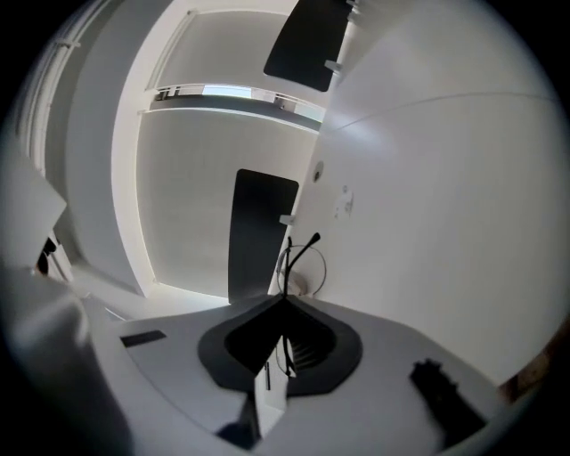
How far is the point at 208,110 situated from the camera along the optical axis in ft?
1.611

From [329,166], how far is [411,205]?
0.816 ft

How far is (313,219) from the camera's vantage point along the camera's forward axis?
370 millimetres

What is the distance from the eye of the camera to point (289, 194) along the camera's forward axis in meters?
0.513

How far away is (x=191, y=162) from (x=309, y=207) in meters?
0.662

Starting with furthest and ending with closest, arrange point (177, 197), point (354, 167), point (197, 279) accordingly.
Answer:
1. point (197, 279)
2. point (177, 197)
3. point (354, 167)

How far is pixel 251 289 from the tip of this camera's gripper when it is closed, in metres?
0.711

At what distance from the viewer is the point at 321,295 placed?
25.5 cm

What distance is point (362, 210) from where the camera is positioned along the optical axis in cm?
19.1

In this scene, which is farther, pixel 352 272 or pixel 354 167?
pixel 354 167

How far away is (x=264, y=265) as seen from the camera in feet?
2.140

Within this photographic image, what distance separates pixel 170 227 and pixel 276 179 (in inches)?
29.82

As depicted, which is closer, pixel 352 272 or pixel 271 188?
pixel 352 272

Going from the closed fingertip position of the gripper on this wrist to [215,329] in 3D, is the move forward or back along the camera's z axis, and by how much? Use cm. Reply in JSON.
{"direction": "back", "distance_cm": 5.6}

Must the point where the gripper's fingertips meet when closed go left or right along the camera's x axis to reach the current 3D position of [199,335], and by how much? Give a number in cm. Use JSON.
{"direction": "left", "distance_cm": 3.2}

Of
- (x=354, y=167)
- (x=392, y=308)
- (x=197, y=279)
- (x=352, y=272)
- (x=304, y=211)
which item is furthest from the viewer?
(x=197, y=279)

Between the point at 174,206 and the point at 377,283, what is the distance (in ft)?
3.125

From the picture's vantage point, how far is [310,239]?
0.362 meters

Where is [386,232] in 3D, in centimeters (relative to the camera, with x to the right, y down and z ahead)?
(12.2, 0.7, 14.5)

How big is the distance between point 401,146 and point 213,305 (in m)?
1.340

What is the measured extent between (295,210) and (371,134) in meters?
0.399

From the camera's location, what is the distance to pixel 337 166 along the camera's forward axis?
279mm

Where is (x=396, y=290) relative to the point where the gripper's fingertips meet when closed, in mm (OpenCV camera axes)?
(126, 16, 7)

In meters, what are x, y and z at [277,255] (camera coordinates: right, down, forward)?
(-0.046, 0.133, 0.633)

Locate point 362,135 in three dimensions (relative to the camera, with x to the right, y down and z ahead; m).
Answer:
(0.140, -0.172, 0.204)

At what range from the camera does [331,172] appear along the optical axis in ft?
1.001

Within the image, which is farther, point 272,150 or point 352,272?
point 272,150
